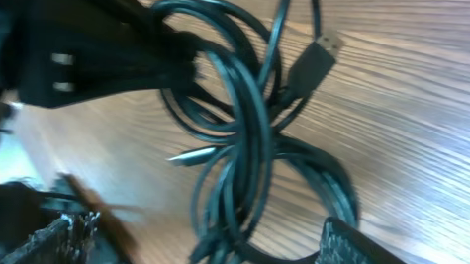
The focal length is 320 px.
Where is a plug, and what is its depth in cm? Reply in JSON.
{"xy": [315, 62], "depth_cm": 15.5}
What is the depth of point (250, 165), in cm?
13.5
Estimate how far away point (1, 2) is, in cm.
11.1
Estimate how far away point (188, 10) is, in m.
0.140
